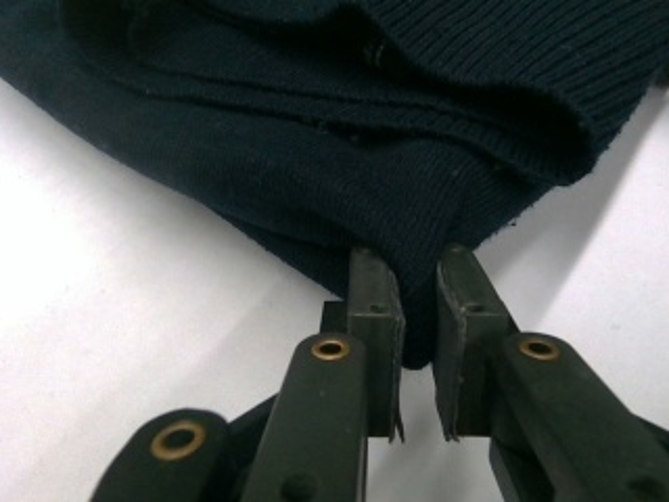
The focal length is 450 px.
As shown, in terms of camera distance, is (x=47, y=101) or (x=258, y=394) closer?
(x=258, y=394)

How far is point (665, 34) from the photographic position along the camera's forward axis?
0.299 feet

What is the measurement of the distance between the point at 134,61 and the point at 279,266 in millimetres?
73

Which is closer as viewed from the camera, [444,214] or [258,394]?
[444,214]

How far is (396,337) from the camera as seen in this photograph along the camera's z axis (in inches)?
2.89

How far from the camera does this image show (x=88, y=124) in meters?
0.130

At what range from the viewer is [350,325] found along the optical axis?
74 mm

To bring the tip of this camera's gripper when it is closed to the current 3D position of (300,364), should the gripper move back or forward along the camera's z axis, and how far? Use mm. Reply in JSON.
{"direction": "back", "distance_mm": 46}

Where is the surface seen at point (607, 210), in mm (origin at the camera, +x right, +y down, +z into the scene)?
(90, -13, 144)

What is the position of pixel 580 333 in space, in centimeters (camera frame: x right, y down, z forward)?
(7.0, 2.4, 12.4)

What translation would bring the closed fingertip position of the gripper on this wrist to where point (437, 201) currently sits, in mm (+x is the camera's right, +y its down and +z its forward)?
(5, -17, -16)

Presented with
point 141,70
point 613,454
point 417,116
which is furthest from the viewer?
point 141,70

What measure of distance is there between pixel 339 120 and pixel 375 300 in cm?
5.0

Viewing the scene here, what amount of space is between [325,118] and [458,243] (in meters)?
0.044

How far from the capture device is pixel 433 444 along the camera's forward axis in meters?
0.112

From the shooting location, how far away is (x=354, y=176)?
0.098 meters

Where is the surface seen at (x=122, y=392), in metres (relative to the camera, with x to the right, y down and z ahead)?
(-0.056, 0.037, 0.123)

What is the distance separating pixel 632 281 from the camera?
13.2 cm

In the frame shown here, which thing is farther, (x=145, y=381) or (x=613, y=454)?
(x=145, y=381)

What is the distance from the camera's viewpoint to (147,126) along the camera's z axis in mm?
117

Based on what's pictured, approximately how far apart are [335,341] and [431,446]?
6.0 centimetres

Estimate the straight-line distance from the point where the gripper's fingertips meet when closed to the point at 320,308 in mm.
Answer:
31

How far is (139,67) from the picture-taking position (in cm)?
13.1

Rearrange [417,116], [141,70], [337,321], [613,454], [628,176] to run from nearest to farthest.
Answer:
[613,454] < [337,321] < [417,116] < [141,70] < [628,176]

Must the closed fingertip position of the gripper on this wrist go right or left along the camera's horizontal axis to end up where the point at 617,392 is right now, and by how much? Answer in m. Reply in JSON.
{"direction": "right", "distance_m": 0.059}

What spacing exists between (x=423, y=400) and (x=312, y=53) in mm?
99
